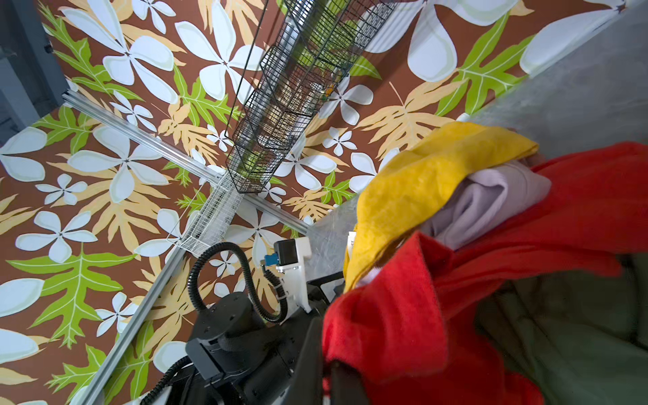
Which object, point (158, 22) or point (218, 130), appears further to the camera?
point (218, 130)

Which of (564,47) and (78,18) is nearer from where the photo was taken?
(564,47)

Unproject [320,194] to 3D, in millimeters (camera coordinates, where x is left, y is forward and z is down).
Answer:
(10, 874, -24)

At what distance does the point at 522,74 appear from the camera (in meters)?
0.428

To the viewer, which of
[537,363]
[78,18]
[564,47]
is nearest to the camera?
[537,363]

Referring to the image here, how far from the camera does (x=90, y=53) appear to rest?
61.7cm

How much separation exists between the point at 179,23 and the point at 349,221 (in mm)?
622

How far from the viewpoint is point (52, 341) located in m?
0.562

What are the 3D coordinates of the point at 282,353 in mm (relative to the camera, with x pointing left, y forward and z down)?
(47, 262, 163)

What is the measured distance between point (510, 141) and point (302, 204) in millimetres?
801

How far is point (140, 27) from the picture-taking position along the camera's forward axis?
1.731ft

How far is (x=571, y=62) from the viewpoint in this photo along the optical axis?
350 millimetres

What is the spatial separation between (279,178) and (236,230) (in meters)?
0.272

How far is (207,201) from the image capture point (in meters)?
0.861

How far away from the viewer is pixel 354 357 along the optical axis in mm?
71

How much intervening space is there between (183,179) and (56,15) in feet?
1.593

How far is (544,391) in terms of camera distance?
0.176 metres
